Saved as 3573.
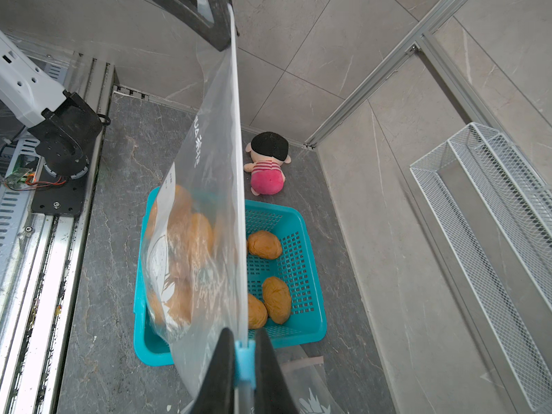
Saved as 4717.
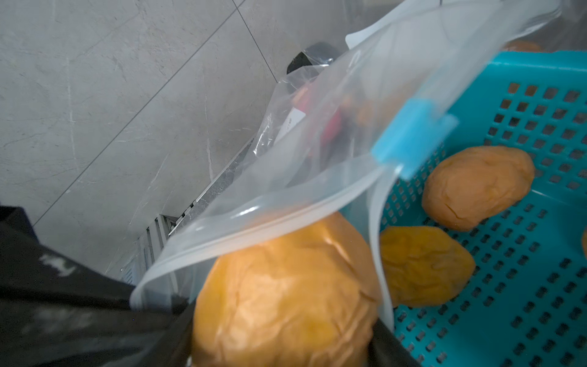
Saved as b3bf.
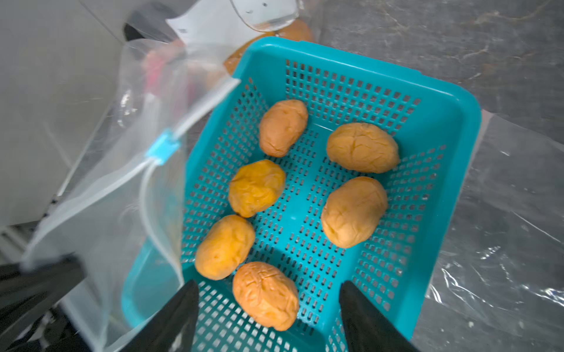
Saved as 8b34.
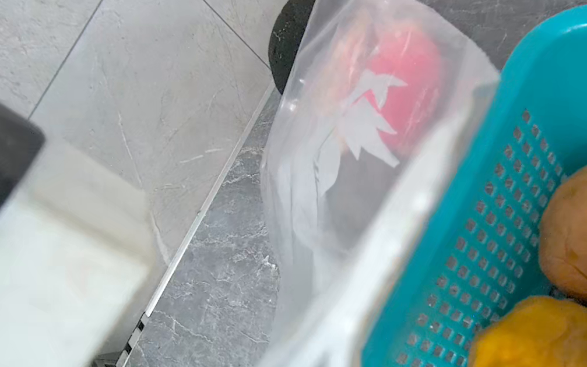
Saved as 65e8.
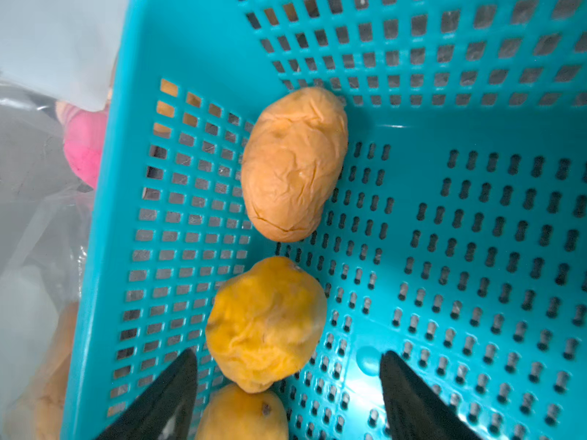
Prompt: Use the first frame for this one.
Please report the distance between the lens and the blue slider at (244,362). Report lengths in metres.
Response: Approx. 0.07 meters.

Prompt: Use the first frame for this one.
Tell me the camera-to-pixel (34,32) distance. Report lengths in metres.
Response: Approx. 0.47 meters.

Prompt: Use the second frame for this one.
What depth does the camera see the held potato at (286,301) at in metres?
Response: Approx. 0.06 meters.

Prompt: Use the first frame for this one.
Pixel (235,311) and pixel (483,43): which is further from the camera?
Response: Pixel (483,43).

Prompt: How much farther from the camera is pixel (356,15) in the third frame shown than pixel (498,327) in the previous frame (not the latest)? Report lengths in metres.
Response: 0.17 meters.

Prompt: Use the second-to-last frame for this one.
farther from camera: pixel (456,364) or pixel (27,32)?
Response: Pixel (27,32).

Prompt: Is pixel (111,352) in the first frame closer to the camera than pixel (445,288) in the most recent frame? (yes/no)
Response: No.

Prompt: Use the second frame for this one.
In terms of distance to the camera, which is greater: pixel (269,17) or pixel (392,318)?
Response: Pixel (269,17).

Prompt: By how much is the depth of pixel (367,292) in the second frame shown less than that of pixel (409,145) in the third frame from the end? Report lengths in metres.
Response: 0.18 meters.

